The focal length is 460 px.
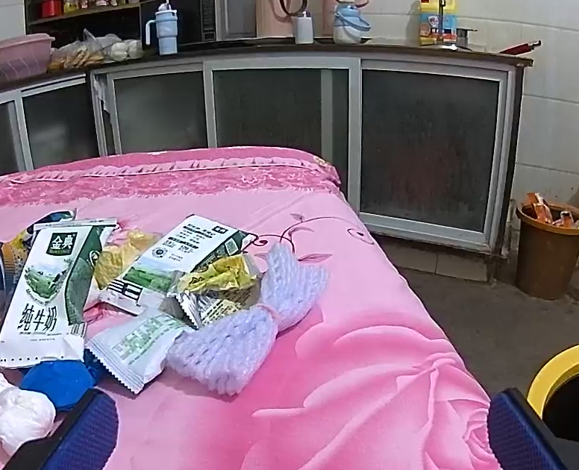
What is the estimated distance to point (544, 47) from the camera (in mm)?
1521

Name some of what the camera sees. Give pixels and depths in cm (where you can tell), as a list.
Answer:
- blue scrap [58,381]: 25.7 cm
- white foam net [248,329]
- kitchen counter [230,49]

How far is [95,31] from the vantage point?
7.638 ft

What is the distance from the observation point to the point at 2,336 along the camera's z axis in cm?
28.7

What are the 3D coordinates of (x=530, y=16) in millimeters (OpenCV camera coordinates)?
(949, -887, 1497)

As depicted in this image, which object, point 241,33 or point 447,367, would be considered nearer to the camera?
point 447,367

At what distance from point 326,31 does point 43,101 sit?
48.80 inches

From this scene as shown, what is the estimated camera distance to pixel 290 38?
1.762 meters

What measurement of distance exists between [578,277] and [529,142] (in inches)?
23.54

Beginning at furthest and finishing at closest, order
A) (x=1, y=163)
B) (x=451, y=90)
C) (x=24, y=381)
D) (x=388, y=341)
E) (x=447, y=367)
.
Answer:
1. (x=1, y=163)
2. (x=451, y=90)
3. (x=388, y=341)
4. (x=447, y=367)
5. (x=24, y=381)

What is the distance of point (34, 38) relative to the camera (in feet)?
5.584

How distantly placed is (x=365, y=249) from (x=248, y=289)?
17.4 centimetres

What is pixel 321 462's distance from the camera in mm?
226

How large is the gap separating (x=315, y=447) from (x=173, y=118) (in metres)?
1.771

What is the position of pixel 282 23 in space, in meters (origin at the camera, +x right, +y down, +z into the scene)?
(-0.034, -0.891, 1.786)

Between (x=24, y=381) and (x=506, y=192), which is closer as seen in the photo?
(x=24, y=381)

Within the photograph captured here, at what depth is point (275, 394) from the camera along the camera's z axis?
0.931 ft

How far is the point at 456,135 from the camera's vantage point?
4.355 feet
